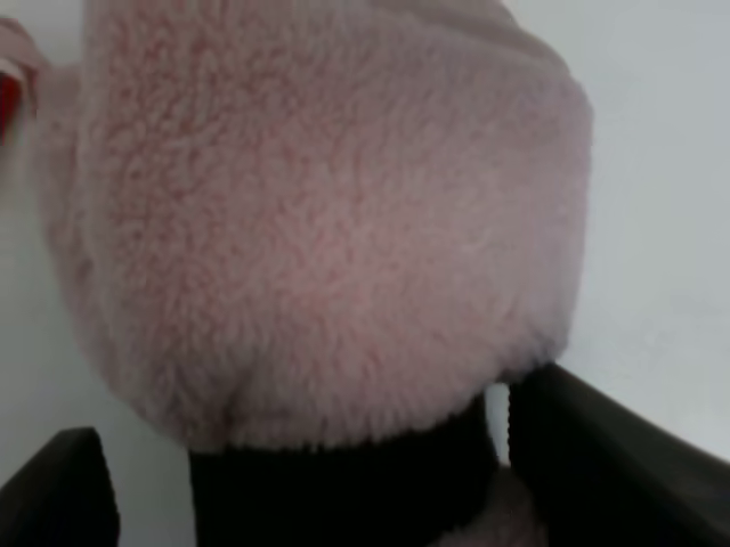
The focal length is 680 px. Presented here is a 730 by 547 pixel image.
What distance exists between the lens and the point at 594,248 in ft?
0.547

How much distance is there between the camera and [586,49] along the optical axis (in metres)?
0.168

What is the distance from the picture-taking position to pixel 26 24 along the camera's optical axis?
0.580 ft

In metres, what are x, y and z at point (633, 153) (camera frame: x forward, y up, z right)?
(0.165, 0.030, 0.065)

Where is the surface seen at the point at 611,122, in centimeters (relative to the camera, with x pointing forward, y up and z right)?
(16.6, 3.7, 6.0)

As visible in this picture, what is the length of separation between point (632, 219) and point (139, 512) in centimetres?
13.7

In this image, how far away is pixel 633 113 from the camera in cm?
16.6

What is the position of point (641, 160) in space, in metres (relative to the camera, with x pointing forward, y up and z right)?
(0.165, 0.028, 0.067)

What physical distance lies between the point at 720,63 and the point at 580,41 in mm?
33

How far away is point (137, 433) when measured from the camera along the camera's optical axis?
0.548 feet

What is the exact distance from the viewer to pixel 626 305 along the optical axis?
0.165m

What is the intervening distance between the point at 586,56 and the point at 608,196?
0.113 feet

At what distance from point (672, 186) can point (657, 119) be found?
16 millimetres

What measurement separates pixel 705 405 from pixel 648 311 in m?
0.025

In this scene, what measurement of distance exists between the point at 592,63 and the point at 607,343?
68 mm

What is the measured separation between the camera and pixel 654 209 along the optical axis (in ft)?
0.539

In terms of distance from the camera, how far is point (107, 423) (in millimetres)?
168

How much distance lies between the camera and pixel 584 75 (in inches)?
6.62
